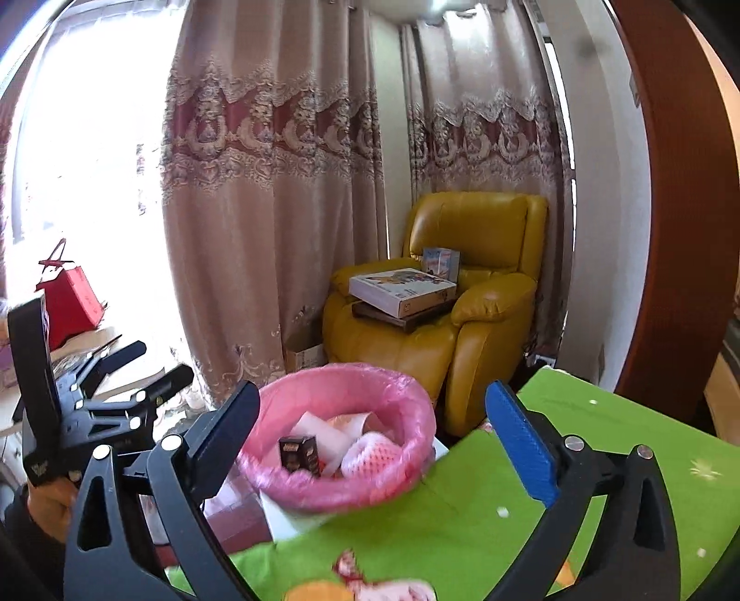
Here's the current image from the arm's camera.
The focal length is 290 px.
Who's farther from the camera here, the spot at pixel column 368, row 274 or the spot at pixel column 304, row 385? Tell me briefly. The spot at pixel column 368, row 274, it's more distant.
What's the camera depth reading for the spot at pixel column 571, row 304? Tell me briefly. I'd say 126 centimetres.
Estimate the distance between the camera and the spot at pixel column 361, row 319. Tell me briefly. Roughly 122 centimetres.
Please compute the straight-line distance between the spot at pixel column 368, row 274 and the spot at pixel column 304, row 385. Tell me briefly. It comes to 92 centimetres.
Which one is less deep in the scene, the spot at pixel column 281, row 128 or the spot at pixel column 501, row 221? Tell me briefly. The spot at pixel column 281, row 128, it seems.
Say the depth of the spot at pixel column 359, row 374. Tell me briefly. Close to 43 centimetres.
